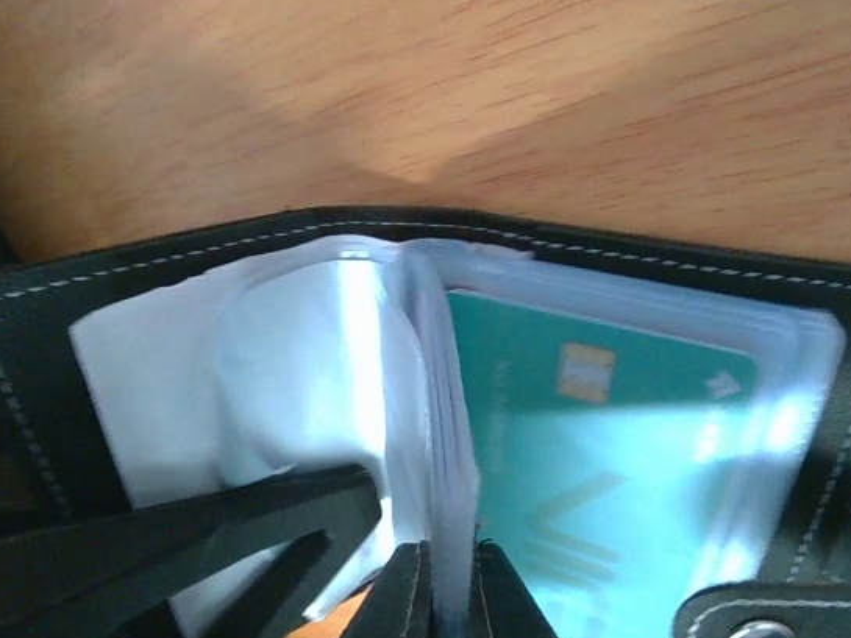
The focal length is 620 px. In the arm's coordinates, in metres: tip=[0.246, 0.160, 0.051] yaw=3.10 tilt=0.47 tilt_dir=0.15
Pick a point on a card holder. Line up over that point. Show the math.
Card holder: at (787, 626)
Spot straight below the gripper: (521, 457)
Offset right in the image ≈ 0.048 m
Offset up in the image ≈ -0.001 m
Image right, in the arm's axes = (cos(yaw), sin(yaw)) = (cos(3.10), sin(3.10)) = (-0.999, 0.042)
Image up, in the arm's axes = (-sin(yaw), cos(yaw)) = (-0.042, -0.999)
Move = offset right × image right + offset up × image up = 0.048 × (-0.999, 0.042) + (-0.001) × (-0.042, -0.999) = (-0.048, 0.003) m
Goal = tip + move = (0.246, 0.160) + (-0.048, 0.003) = (0.198, 0.163) m
Length of the move = √((-0.048)² + 0.003²) = 0.048 m
Lined up before the move (within 0.02 m)? 0.048 ≥ 0.02, so no
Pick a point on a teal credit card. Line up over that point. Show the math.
Teal credit card: at (608, 425)
Spot straight below the gripper: (521, 457)
Offset right in the image ≈ 0.016 m
Offset up in the image ≈ 0.011 m
Image right, in the arm's axes = (cos(yaw), sin(yaw)) = (cos(3.10), sin(3.10)) = (-0.999, 0.042)
Image up, in the arm's axes = (-sin(yaw), cos(yaw)) = (-0.042, -0.999)
Move = offset right × image right + offset up × image up = 0.016 × (-0.999, 0.042) + 0.011 × (-0.042, -0.999) = (-0.016, -0.010) m
Goal = tip + move = (0.246, 0.160) + (-0.016, -0.010) = (0.230, 0.150) m
Length of the move = √((-0.016)² + (-0.010)²) = 0.019 m
Lined up before the move (within 0.02 m)? 0.019 < 0.02, so yes
